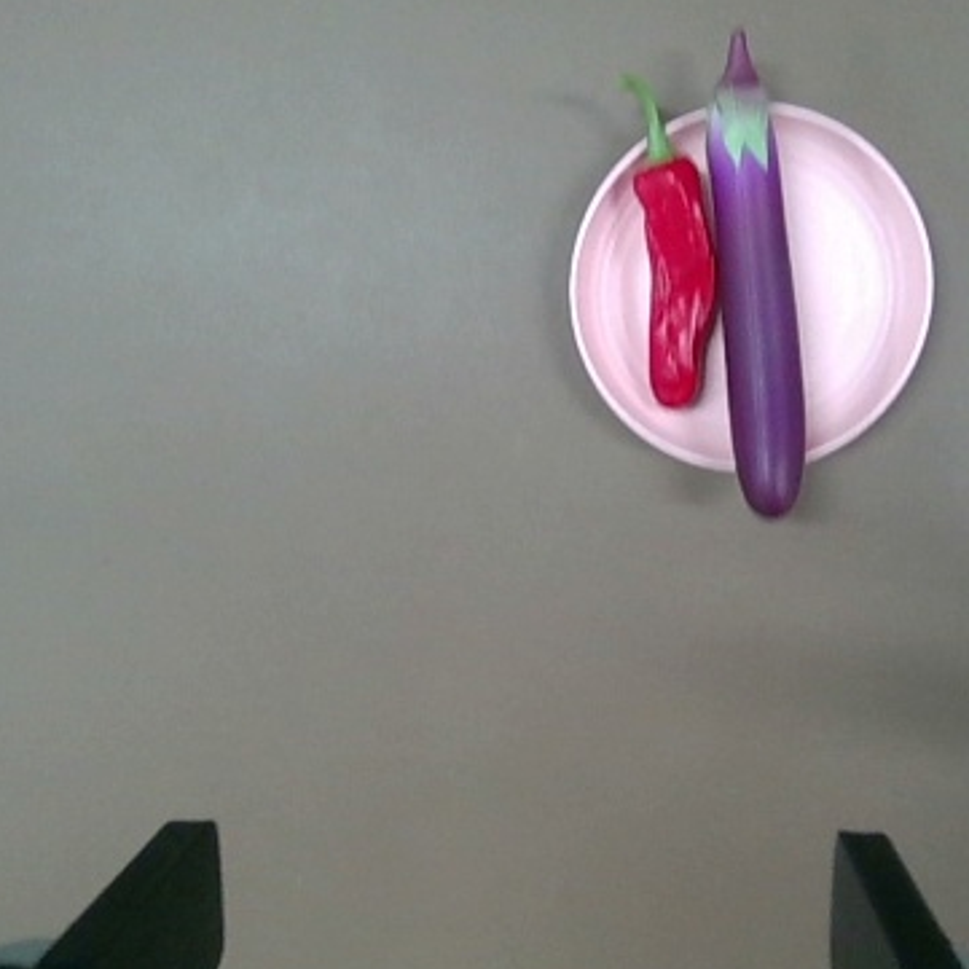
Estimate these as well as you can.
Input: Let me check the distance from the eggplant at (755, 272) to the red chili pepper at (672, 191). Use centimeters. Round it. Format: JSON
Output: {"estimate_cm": 6}
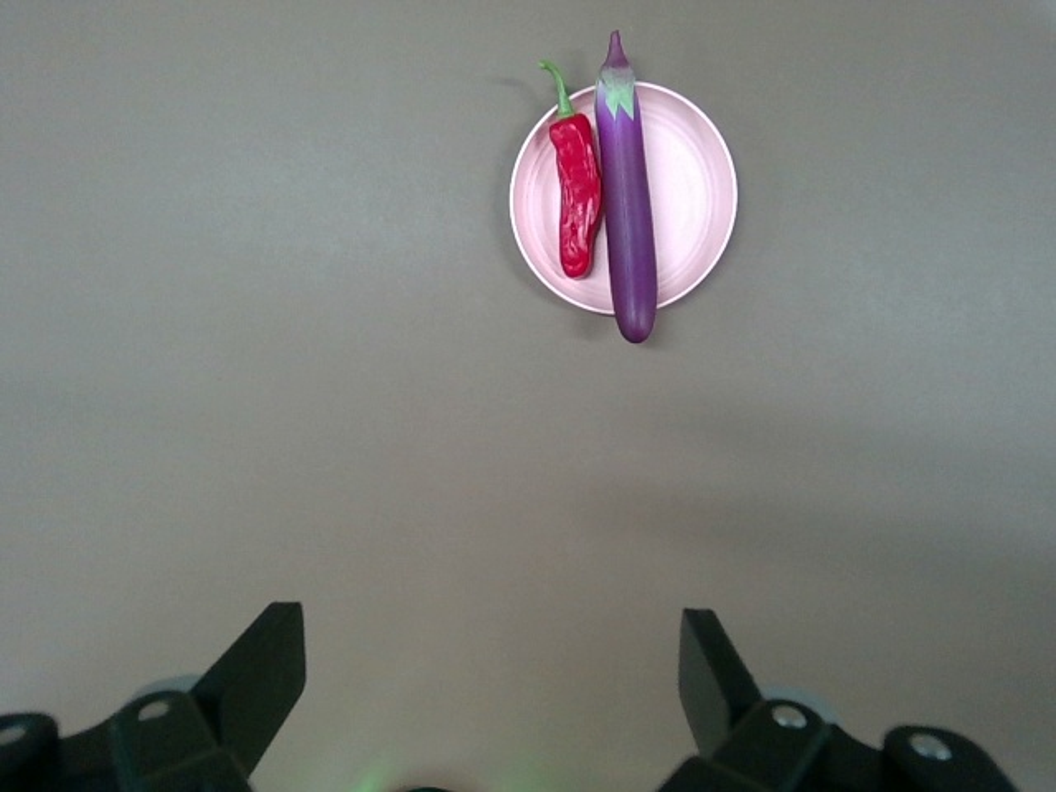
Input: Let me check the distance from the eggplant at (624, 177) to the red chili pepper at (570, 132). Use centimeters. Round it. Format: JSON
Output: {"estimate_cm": 6}
